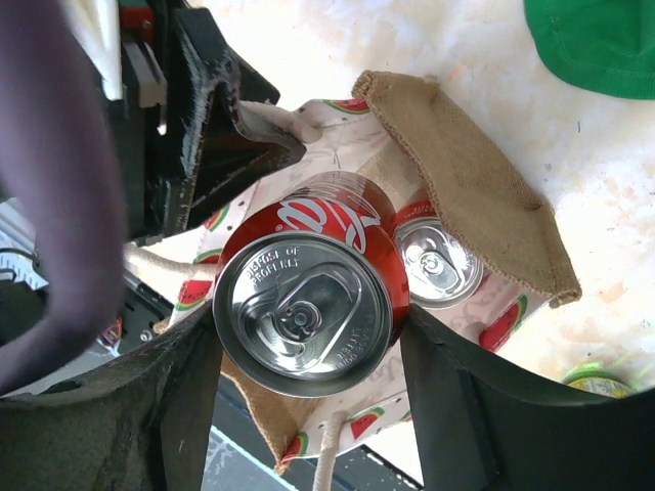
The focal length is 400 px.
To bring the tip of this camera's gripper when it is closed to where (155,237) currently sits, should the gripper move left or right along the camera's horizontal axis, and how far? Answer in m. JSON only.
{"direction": "left", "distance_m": 0.067}

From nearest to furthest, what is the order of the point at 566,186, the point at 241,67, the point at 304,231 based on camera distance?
the point at 304,231 → the point at 241,67 → the point at 566,186

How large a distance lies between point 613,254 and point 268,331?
28.1 cm

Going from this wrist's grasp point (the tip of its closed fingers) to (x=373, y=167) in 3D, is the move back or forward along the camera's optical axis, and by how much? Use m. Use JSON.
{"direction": "forward", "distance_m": 0.088}

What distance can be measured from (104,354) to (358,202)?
0.515 meters

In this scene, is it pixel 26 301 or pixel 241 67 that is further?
pixel 26 301

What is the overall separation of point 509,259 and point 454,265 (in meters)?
0.048

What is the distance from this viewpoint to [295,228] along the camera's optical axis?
0.117 m

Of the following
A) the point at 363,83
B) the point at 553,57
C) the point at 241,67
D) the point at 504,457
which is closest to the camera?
the point at 504,457

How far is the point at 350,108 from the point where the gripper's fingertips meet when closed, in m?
0.090

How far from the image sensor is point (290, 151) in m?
0.188

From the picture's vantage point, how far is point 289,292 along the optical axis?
0.396ft

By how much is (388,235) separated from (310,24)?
246 mm

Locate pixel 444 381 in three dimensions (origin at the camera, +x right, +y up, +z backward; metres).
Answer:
(0.027, -0.030, -0.092)

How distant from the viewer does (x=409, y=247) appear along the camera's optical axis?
221mm

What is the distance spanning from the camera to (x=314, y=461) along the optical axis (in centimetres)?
46.6

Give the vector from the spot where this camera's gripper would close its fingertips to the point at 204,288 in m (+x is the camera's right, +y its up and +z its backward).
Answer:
(-0.074, -0.005, -0.104)

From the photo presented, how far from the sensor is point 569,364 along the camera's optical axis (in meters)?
0.327

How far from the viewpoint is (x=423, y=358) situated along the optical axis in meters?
0.110

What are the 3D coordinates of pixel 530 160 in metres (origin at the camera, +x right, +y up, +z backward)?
(0.147, 0.064, -0.288)

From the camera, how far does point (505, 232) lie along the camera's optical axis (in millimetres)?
179

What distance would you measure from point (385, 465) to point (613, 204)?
13.39 inches

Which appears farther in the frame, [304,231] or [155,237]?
[155,237]

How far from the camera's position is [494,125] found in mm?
288

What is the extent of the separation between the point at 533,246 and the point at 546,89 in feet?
0.487

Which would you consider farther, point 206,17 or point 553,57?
point 553,57

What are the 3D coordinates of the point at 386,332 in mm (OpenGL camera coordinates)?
(18, -26, -124)
